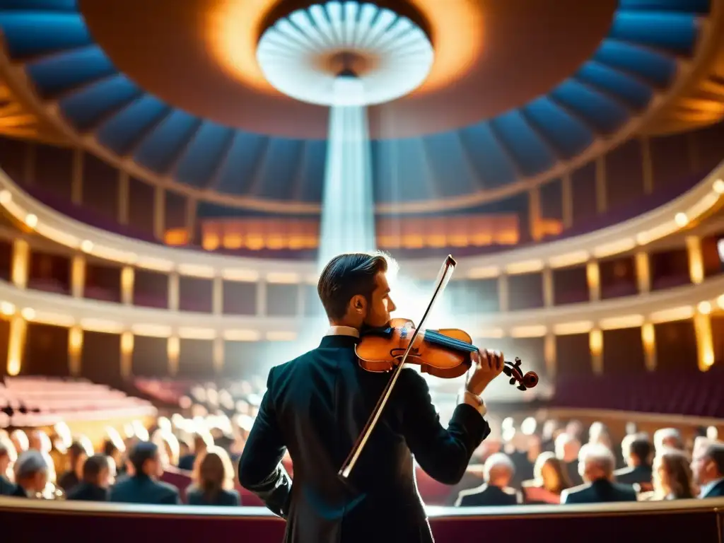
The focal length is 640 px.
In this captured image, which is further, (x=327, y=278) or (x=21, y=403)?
(x=21, y=403)

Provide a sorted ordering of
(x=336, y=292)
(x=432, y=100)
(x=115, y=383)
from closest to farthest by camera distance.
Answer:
1. (x=336, y=292)
2. (x=432, y=100)
3. (x=115, y=383)

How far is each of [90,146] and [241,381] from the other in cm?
950

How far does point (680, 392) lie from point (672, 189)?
612 cm

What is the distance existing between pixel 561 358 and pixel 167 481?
19.0 metres

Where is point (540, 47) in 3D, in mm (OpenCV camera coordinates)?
(3693, -4644, 13320)

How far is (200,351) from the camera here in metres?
25.1

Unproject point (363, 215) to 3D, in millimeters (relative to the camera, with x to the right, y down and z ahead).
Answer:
(74, -2365, 27094)

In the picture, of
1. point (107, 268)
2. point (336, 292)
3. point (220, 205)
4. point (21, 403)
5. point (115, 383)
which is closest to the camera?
point (336, 292)

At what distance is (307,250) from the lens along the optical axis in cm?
2612

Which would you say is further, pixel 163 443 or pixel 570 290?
pixel 570 290

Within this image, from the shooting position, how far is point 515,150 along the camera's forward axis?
24.0m

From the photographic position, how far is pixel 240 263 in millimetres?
23938

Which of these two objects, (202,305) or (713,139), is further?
(202,305)

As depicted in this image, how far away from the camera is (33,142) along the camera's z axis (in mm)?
21469

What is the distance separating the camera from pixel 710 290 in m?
15.8

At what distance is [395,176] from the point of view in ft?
88.2

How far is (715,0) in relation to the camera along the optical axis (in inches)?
511

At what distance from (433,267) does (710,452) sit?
1937 cm

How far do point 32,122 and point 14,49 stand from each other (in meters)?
4.18

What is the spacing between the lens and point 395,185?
27203 millimetres

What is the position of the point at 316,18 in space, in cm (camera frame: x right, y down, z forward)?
(-89, -492, 1253)

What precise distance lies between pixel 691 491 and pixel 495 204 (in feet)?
78.0
